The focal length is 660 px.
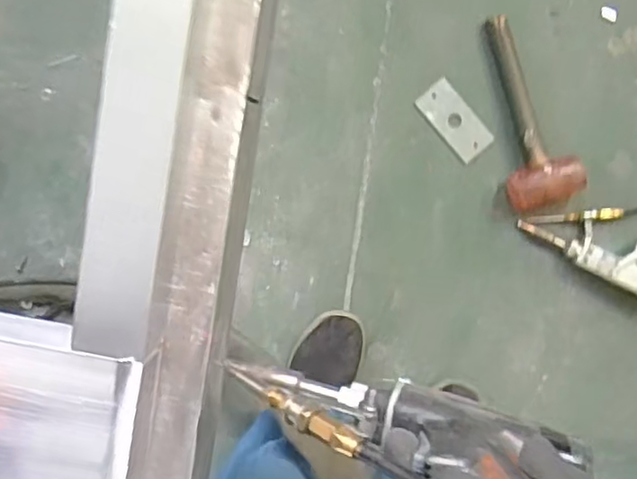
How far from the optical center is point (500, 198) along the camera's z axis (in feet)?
3.268

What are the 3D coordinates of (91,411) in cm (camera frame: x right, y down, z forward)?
(-15.5, 11.7, 44.6)

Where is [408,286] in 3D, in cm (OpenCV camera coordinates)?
(13.9, 7.4, 102.1)

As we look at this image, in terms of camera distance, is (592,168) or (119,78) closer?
(119,78)

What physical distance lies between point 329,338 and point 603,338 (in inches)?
16.65

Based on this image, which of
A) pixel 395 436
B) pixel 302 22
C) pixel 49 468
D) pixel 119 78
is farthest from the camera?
pixel 302 22

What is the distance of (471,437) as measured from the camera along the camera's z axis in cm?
37.1

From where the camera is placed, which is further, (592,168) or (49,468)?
(592,168)

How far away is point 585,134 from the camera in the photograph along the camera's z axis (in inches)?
39.48

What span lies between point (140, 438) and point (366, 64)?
66.7 centimetres

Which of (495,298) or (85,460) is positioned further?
(495,298)

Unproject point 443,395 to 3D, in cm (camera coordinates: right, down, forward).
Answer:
(7.8, 9.8, 41.1)

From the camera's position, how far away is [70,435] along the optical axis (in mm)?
452

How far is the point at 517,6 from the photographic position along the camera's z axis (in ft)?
3.136

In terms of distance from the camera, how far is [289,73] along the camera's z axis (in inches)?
38.14

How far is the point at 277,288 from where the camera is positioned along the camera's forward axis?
1.025 m

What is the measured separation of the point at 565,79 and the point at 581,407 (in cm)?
50.4

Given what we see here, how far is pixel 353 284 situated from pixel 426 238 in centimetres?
13.5

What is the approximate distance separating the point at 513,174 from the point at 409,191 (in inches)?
6.04

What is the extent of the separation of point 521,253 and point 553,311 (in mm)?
105

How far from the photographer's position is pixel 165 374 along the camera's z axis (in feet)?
1.602

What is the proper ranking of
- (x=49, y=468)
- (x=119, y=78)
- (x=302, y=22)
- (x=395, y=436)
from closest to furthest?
(x=395, y=436), (x=119, y=78), (x=49, y=468), (x=302, y=22)

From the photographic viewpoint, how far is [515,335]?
3.370ft
